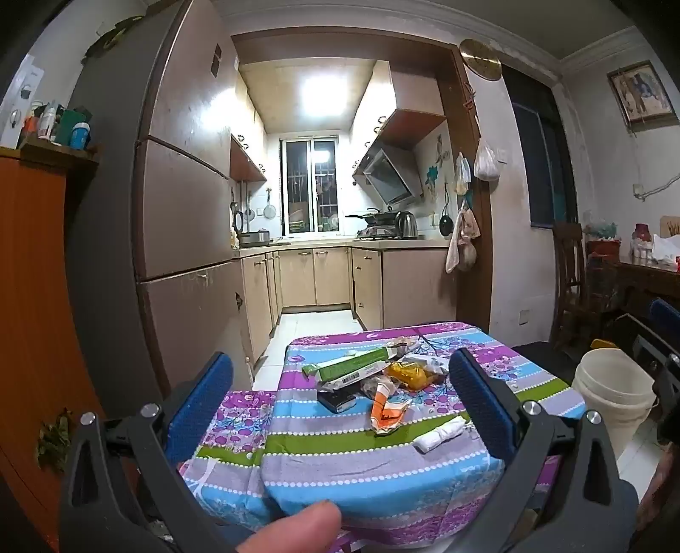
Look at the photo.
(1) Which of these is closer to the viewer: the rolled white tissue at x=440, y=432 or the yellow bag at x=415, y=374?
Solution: the rolled white tissue
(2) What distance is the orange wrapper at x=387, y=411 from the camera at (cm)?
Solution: roughly 37.6 cm
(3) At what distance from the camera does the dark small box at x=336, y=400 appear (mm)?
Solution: roughly 424 mm
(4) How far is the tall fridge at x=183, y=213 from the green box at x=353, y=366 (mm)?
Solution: roughly 566 mm
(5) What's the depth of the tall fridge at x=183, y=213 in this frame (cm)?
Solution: roughly 58.1 cm
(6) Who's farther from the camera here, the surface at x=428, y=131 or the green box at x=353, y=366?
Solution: the surface at x=428, y=131
